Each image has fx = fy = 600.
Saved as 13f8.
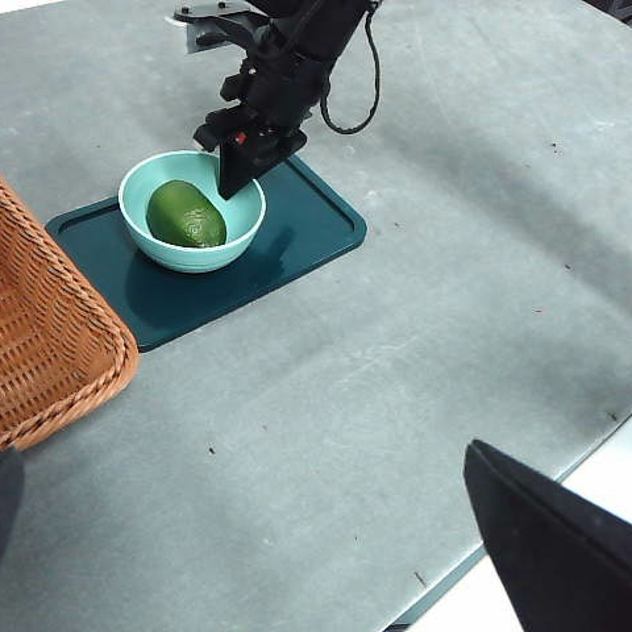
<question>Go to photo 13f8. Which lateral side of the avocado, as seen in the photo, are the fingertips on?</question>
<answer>Right</answer>
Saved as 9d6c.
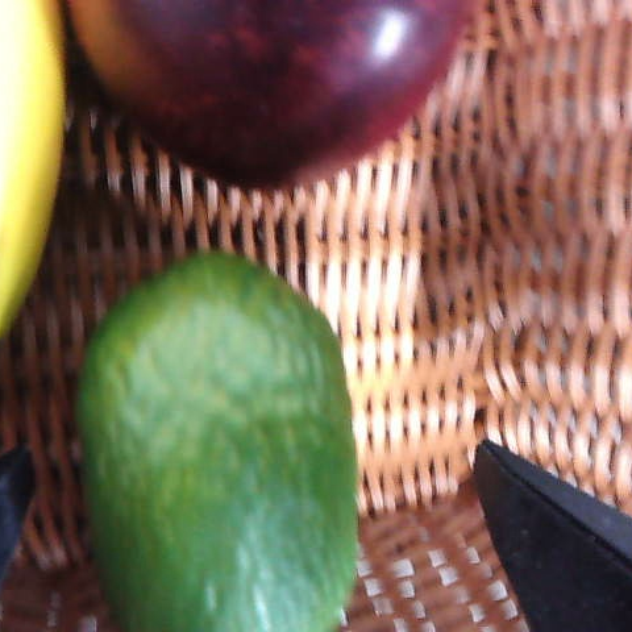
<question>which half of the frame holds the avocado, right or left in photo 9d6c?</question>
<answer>Left</answer>
